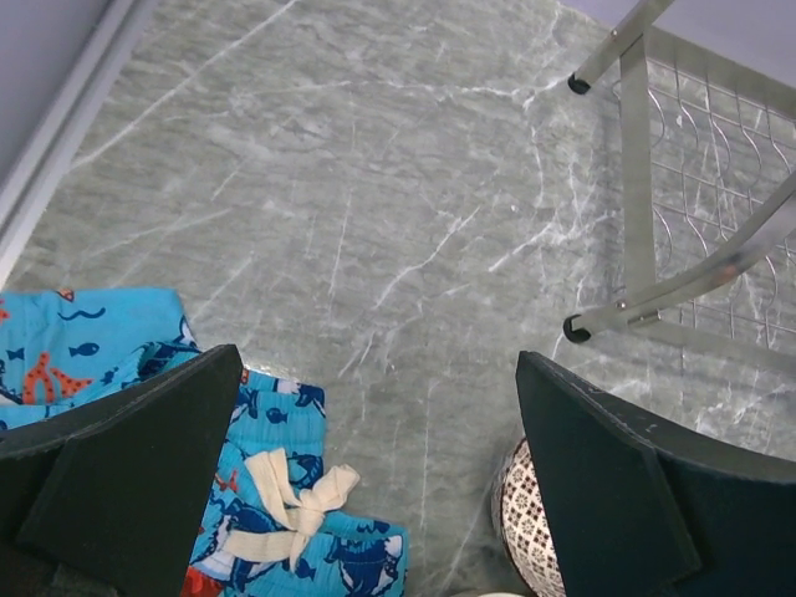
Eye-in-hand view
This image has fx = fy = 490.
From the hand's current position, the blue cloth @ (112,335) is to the left.
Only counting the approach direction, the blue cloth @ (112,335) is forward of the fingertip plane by 87 mm.
